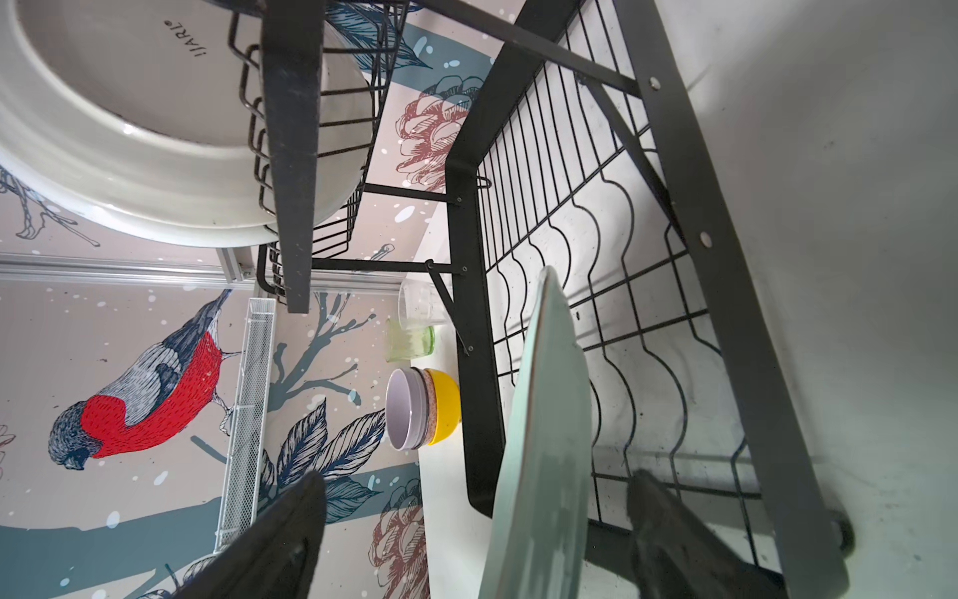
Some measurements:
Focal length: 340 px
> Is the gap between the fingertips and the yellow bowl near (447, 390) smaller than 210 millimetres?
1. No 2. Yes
1. No
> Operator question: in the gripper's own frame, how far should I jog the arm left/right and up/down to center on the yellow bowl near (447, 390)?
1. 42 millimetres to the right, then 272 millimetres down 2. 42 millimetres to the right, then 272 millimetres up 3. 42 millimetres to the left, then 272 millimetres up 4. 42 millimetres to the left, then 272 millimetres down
4. 42 millimetres to the left, then 272 millimetres down
